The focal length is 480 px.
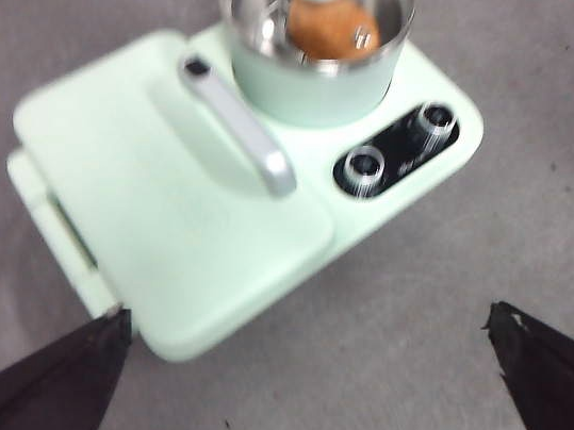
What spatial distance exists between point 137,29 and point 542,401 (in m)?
0.562

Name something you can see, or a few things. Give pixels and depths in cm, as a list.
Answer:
- potato (330,28): 37.9 cm
- steamer (309,97): 38.8 cm

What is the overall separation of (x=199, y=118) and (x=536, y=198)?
33.5 cm

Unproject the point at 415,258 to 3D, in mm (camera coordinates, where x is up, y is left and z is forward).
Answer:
(-41, -122, 452)

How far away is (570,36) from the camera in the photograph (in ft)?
1.797

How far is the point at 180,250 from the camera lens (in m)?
0.363

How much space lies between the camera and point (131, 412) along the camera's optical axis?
1.334 feet

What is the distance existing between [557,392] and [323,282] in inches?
13.99

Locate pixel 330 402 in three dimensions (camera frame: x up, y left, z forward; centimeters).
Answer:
(-15.7, -3.7, 40.6)

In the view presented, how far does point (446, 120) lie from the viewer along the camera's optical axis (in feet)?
1.381

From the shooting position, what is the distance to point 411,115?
0.441 meters

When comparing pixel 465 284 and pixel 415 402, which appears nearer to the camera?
pixel 415 402

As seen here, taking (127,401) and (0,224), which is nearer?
(127,401)

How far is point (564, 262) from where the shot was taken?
0.448 m

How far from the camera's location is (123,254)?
362 millimetres

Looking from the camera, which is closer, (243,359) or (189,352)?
(189,352)

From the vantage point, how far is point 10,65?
53.5cm

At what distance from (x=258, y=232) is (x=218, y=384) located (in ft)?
0.463
